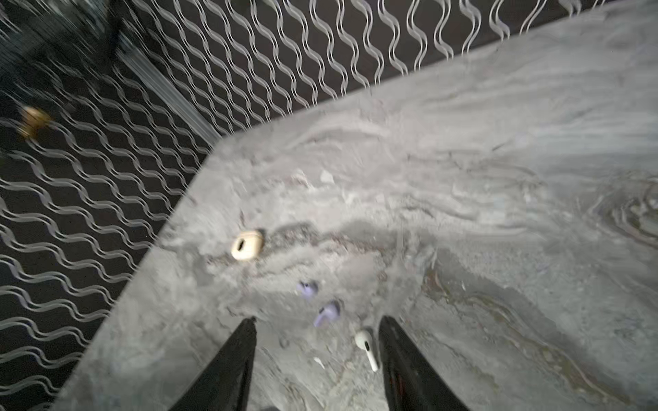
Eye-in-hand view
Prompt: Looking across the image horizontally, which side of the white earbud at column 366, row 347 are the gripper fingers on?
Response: left

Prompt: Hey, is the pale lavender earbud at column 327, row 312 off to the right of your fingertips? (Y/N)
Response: Y.

